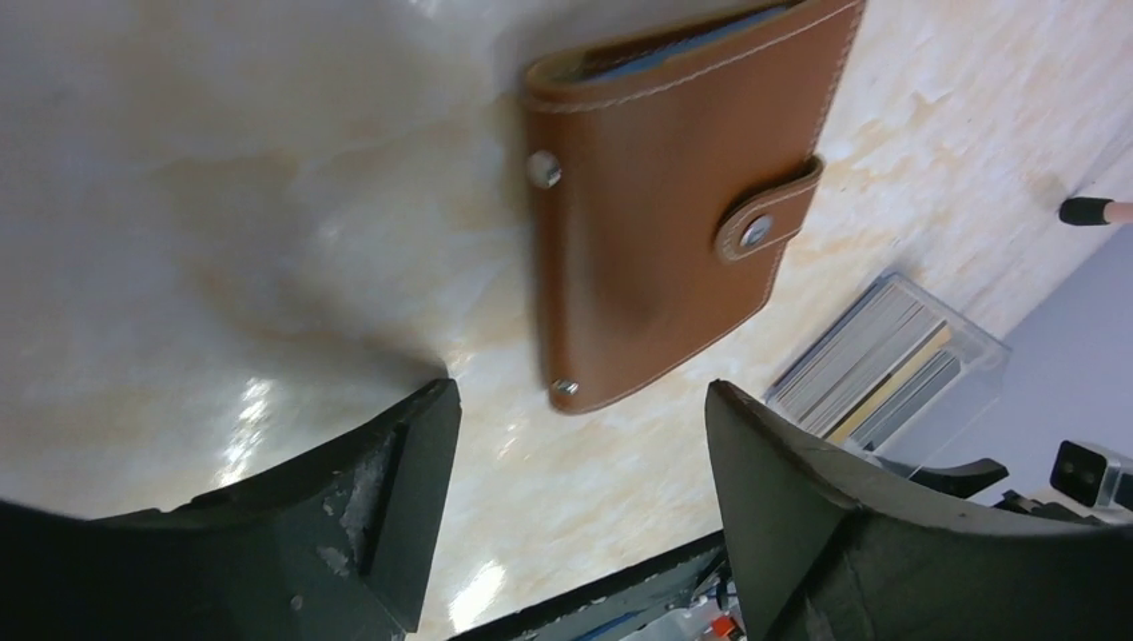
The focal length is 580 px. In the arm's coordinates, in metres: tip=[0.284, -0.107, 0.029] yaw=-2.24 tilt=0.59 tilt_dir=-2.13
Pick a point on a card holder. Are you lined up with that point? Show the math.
Card holder: at (675, 202)
Where the gripper would land: (556, 371)
Gap right in the image ≈ 0.026 m
Gap up in the image ≈ 0.049 m
Image right, in the arm's axes = (cos(yaw), sin(yaw)) = (cos(-2.24), sin(-2.24)) = (-0.620, -0.784)
Image up, in the arm's axes = (-sin(yaw), cos(yaw)) = (0.784, -0.620)
Move = gap right · image right + gap up · image up = 0.026 · (-0.620, -0.784) + 0.049 · (0.784, -0.620) = (0.022, -0.051) m
New position = tip + move = (0.284, -0.107) + (0.022, -0.051) = (0.306, -0.158) m
Distance to move = √(0.022² + (-0.051)²) = 0.056 m
Lined up (within 0.02 m)? 0.056 ≥ 0.02, so no
